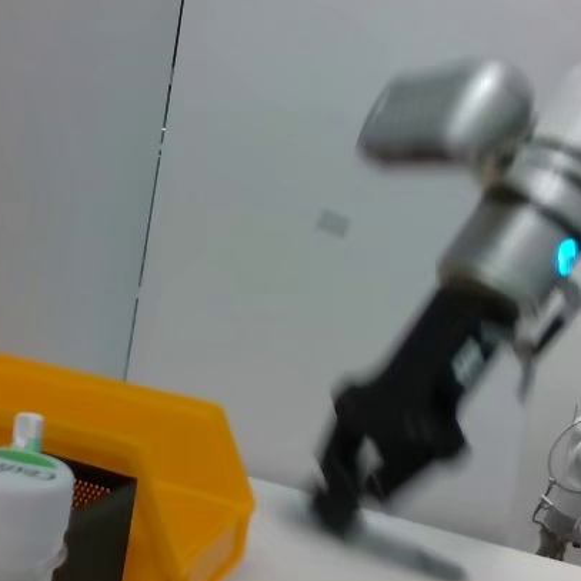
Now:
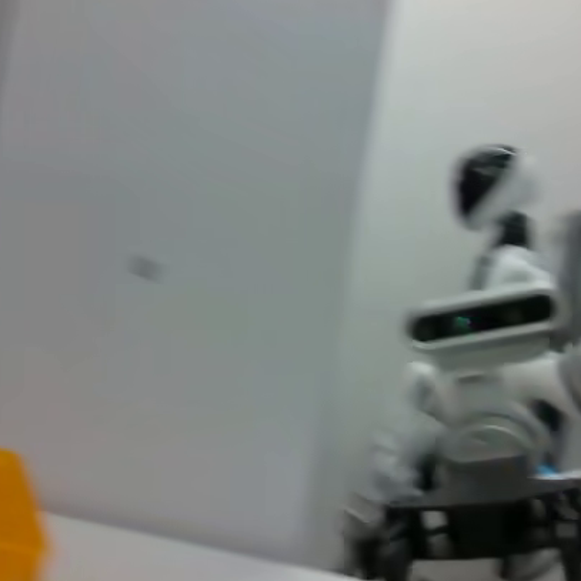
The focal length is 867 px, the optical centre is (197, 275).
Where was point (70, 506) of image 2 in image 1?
[263, 469]
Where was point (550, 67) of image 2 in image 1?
out of view
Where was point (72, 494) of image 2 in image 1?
[265, 458]
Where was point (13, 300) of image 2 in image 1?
[209, 259]
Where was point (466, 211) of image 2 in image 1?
out of view
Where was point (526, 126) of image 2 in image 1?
out of view
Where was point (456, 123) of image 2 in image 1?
out of view
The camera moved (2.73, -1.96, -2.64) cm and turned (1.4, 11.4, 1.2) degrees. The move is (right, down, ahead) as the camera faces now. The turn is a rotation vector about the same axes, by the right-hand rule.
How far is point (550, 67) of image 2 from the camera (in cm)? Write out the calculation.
In image 1: out of view, so can't triangulate
Estimated depth ≈ 240.1 cm
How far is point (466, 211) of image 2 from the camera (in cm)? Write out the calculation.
In image 1: out of view, so can't triangulate
Estimated depth ≈ 235.8 cm
